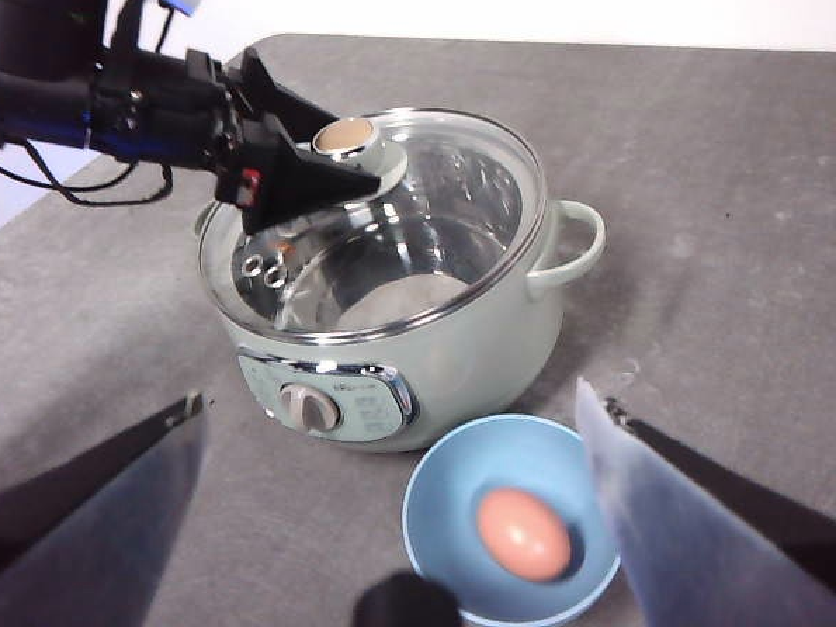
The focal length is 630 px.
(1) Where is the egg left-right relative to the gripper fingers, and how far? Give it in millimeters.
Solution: right: 70
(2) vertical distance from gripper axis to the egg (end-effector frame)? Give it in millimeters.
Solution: down: 181
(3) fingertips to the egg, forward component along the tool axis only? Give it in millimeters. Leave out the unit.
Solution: 161
